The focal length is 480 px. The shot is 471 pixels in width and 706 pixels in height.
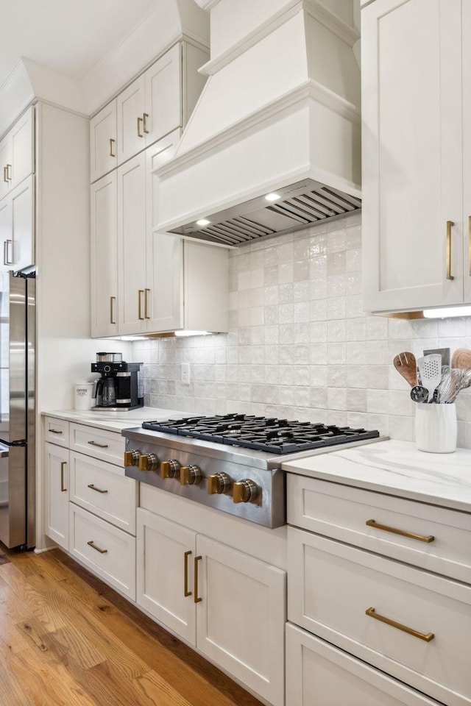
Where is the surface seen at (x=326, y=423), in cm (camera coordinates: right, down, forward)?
(40, 31, 213)

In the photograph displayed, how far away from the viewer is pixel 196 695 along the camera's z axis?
5.66 feet

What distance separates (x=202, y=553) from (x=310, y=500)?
1.95 ft

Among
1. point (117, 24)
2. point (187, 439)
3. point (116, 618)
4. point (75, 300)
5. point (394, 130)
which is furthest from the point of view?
point (75, 300)

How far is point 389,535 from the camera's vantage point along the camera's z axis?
3.86 ft

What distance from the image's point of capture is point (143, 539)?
209 centimetres

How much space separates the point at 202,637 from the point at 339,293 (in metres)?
1.46

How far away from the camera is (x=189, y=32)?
2420 millimetres

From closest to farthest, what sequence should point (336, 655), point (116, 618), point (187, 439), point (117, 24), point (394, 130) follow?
point (336, 655) < point (394, 130) < point (187, 439) < point (116, 618) < point (117, 24)

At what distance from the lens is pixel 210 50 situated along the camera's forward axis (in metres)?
2.51

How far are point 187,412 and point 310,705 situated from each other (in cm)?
170

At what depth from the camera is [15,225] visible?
11.1 feet

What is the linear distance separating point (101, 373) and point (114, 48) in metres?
1.96

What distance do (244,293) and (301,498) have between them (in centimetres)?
136

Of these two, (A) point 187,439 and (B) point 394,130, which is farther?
(A) point 187,439

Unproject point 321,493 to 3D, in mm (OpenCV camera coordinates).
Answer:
(243, 395, 1345)

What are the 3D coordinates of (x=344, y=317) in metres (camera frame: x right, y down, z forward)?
(0.47, -0.15, 2.05)

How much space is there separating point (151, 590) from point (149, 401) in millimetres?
1367

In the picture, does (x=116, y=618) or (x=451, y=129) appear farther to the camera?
(x=116, y=618)

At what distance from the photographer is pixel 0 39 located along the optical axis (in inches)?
109

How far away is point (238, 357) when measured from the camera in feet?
8.38

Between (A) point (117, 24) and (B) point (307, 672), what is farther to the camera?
(A) point (117, 24)

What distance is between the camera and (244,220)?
2.11 metres
